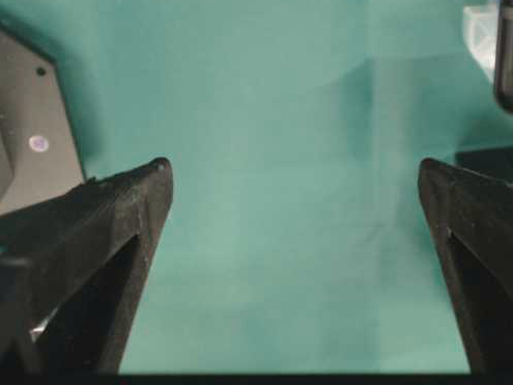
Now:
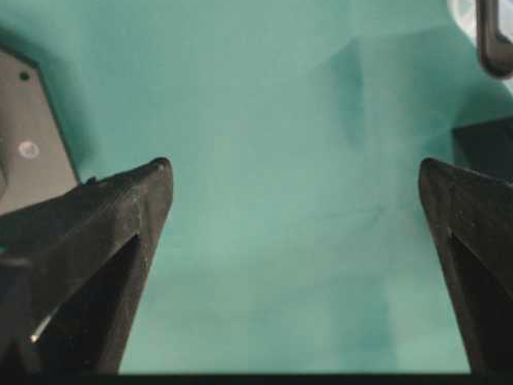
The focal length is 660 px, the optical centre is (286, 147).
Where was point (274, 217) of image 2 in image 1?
[274, 225]
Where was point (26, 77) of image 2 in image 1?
[42, 72]
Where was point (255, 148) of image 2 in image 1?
[262, 158]
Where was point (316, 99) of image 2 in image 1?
[326, 114]
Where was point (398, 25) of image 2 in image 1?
[413, 48]
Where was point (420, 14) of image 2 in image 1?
[435, 39]
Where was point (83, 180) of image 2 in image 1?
[87, 178]
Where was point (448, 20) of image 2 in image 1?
[462, 47]
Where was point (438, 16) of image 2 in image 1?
[453, 43]
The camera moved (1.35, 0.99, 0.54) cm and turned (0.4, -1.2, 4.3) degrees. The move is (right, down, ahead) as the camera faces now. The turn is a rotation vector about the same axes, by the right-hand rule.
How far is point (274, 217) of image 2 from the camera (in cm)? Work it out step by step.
Same point in image 1: (274, 225)
Lens distortion: small
With the camera's turn undone = (274, 225) rotated by (-0.4, 1.2, -4.3) degrees = (294, 230)
Disparity in x = 294 - 274 = 20 px
Pixels from centre = 294 - 286 = 8 px
Depth = (focal length * move right - pixels from centre * move ahead) / disparity = (660 * 1.35 - 8 * 0.54) / 20 = (891 - 4.32) / 20 = 886.68 / 20 = 44.3 cm
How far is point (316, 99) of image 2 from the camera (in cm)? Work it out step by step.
Same point in image 1: (326, 114)
Lens distortion: small
With the camera's turn undone = (326, 114) rotated by (-0.4, 1.2, -4.3) degrees = (337, 115)
Disparity in x = 337 - 316 = 21 px
Pixels from centre = 337 - 286 = 51 px
Depth = (focal length * move right - pixels from centre * move ahead) / disparity = (660 * 1.35 - 51 * 0.54) / 21 = (891 - 27.54) / 21 = 863.46 / 21 = 41.1 cm
